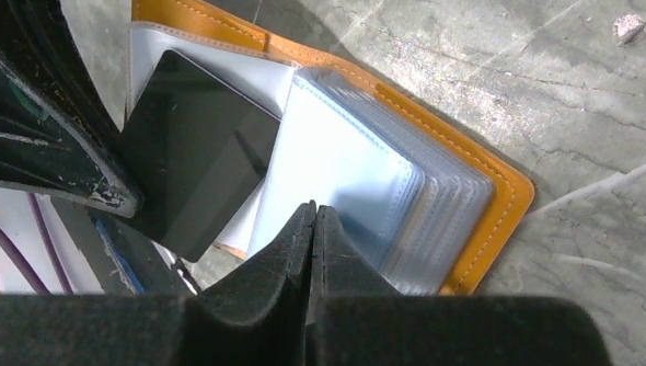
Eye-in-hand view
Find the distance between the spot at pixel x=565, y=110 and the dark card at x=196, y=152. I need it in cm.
approx. 12.8 cm
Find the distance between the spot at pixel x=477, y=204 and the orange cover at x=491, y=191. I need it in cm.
approx. 0.5 cm
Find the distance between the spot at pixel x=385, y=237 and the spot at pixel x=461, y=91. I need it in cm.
approx. 4.7 cm
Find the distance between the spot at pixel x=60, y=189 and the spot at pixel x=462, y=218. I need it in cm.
approx. 15.5 cm
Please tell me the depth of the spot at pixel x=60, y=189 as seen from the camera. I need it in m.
approx. 0.190 m
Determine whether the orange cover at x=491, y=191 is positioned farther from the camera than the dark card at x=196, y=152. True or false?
false
